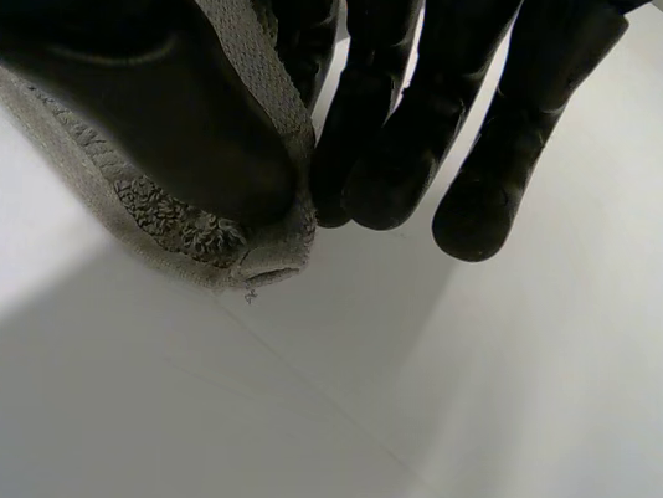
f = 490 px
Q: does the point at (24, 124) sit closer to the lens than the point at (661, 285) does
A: yes
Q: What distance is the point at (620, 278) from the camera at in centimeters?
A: 19.6
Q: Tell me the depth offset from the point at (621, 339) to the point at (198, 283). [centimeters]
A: -5.4
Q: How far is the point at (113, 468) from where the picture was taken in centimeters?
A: 9.5
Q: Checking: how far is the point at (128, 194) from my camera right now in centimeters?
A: 12.3
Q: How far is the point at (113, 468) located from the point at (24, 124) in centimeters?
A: 9.0
